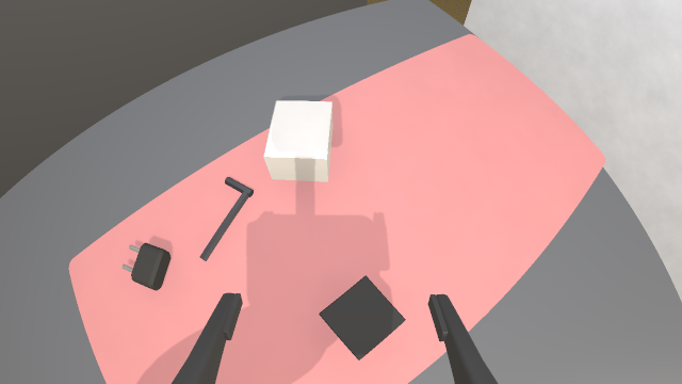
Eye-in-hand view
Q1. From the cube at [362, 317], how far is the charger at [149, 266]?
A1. 0.174 meters

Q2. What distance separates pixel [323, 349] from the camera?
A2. 0.212 meters

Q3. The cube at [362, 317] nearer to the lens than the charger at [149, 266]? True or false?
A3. True

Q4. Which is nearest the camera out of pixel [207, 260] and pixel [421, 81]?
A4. Pixel [207, 260]

